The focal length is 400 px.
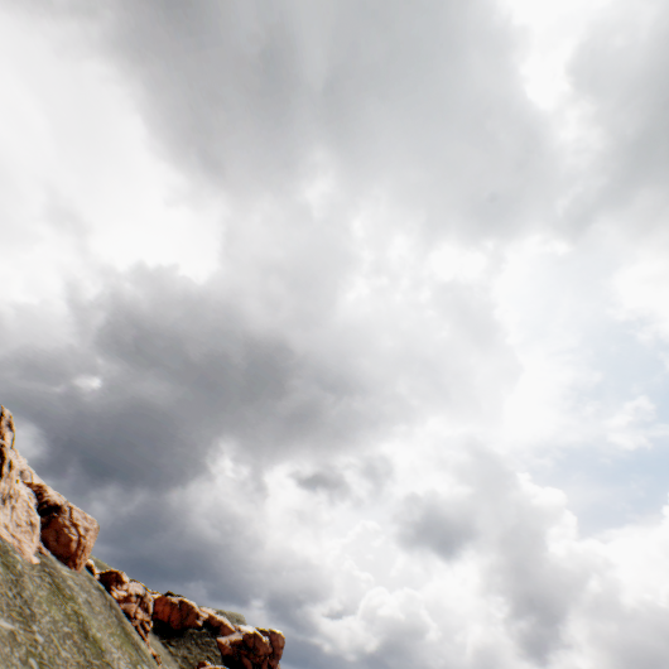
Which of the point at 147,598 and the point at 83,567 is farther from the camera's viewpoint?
the point at 147,598

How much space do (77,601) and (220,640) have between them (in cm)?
3408

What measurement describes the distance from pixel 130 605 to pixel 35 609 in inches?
827

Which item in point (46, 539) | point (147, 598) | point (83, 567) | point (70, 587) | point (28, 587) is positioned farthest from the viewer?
point (147, 598)

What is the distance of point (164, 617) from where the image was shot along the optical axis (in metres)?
65.4

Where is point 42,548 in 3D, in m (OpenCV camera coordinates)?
(-32.05, 23.94, 45.48)

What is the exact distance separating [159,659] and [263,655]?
25859mm

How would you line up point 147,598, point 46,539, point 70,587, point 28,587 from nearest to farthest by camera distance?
point 28,587 → point 70,587 → point 46,539 → point 147,598

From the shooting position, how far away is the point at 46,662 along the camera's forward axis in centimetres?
3079

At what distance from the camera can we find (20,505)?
45151 mm

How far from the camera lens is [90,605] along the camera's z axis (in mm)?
43743

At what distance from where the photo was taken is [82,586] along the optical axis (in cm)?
4612

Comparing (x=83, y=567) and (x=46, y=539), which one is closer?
(x=46, y=539)

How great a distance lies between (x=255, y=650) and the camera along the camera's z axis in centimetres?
6775

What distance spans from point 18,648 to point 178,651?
39.6 meters

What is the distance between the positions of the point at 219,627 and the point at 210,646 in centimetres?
469

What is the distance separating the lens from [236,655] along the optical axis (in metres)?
64.1

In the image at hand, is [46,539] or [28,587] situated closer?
[28,587]

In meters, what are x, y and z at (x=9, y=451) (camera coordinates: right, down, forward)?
(-35.23, 13.05, 45.82)

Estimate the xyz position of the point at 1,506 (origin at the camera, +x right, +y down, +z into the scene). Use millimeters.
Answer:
(-33924, 17979, 42797)

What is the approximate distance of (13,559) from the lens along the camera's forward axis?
38463 mm

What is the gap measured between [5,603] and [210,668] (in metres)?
38.7

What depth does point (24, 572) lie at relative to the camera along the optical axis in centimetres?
3838
